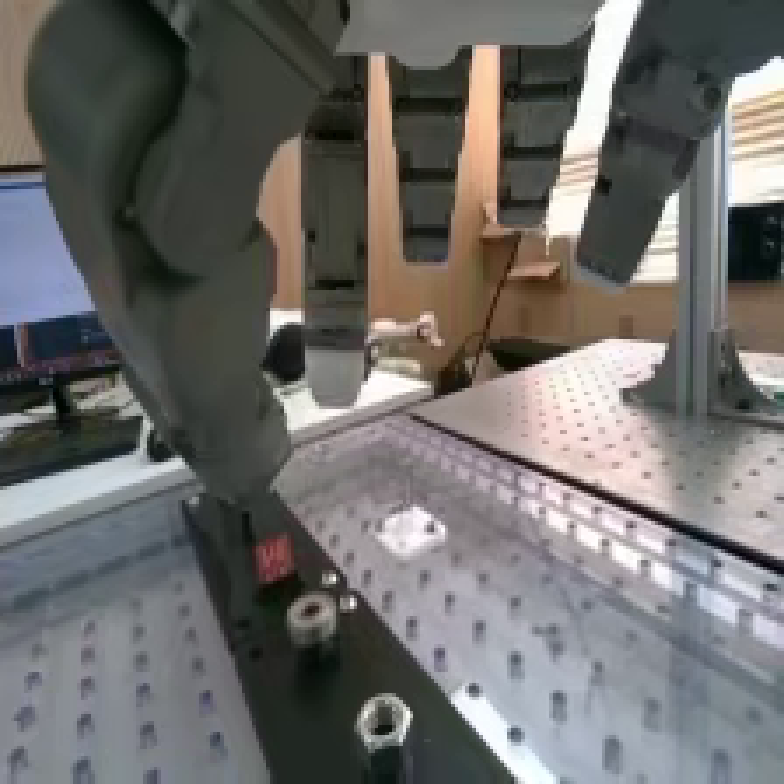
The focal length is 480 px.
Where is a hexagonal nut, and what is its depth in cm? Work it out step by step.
Location: (383, 729)
Opposite edges: (354, 733), (406, 737)
Span in pixels = √((406 - 354)² + (737 - 733)²) = 52 px
Physical span ≈ 1.8 cm
Distance = focal length × physical span / span in pixels = 480 × 1.8 / 52 = 16.6 cm
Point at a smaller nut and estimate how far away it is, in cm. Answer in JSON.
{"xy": [313, 621], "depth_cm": 22.0}
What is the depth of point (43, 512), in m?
0.628
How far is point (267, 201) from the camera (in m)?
2.612
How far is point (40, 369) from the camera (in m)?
0.917
